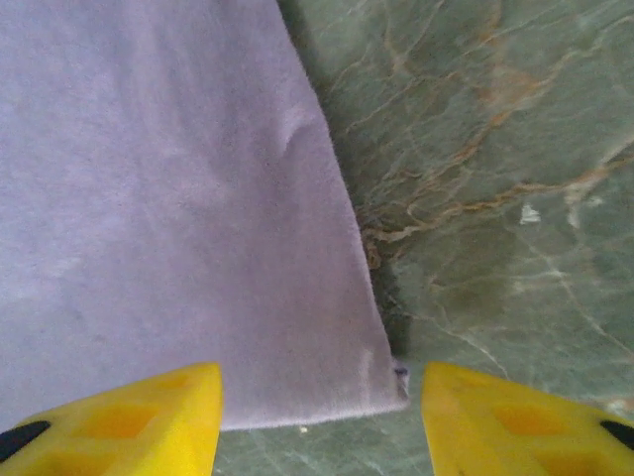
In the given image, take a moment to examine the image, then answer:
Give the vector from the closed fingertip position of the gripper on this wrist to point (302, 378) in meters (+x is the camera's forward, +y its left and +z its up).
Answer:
(0.020, 0.006, -0.007)

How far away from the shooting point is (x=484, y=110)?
0.274ft

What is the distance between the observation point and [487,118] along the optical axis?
84 mm

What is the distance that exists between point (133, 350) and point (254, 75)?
0.098 metres

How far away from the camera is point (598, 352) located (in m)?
0.101

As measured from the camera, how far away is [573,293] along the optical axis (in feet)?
0.315

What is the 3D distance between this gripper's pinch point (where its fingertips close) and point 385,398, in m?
0.024

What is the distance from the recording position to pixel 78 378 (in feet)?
0.460

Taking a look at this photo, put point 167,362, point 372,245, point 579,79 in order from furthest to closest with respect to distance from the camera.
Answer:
1. point 167,362
2. point 372,245
3. point 579,79

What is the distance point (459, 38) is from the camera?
0.079 m

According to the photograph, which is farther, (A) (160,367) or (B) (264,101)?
(A) (160,367)

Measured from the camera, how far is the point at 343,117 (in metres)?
0.091

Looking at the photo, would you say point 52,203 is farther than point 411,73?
Yes

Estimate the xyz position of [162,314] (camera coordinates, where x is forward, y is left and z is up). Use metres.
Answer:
(0.121, 0.049, -0.025)

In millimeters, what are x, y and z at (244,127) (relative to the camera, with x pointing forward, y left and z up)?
(97, 19, 27)

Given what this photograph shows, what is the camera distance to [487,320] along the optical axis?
105 millimetres

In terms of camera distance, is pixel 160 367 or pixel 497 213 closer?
pixel 497 213

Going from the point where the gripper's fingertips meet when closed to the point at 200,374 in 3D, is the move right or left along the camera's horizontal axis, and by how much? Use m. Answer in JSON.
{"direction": "left", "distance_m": 0.026}

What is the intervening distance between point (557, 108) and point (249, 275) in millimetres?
84

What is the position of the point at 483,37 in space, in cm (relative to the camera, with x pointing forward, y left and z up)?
(7.8, -3.3, 4.0)

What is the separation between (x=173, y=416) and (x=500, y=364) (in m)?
0.088

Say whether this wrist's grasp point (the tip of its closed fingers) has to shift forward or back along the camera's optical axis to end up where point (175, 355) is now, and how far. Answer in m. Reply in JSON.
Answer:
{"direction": "forward", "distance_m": 0.029}

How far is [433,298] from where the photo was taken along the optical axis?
0.106 meters

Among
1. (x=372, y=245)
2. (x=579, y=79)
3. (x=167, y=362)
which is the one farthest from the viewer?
(x=167, y=362)

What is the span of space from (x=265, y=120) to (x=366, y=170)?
27 millimetres

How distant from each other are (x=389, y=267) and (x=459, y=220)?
0.022m

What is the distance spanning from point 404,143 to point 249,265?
0.052 m
